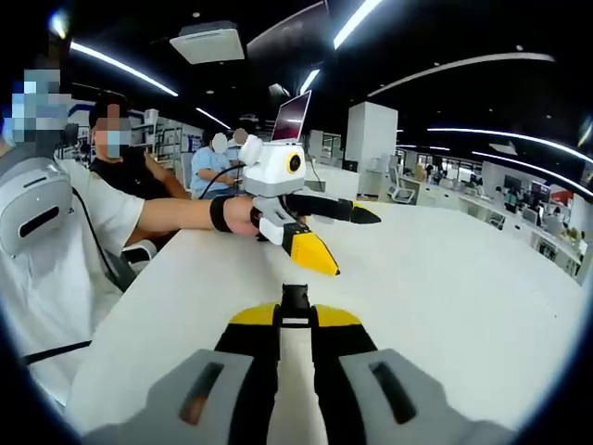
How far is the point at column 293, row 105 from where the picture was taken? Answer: Depth: 77cm.
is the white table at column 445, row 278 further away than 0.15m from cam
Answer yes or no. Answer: yes
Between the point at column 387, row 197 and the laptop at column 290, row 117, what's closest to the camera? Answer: The laptop at column 290, row 117 is closer.
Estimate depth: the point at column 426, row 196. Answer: 237cm, roughly.
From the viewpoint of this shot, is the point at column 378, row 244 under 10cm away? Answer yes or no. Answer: no
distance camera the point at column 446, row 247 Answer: 33cm or so.
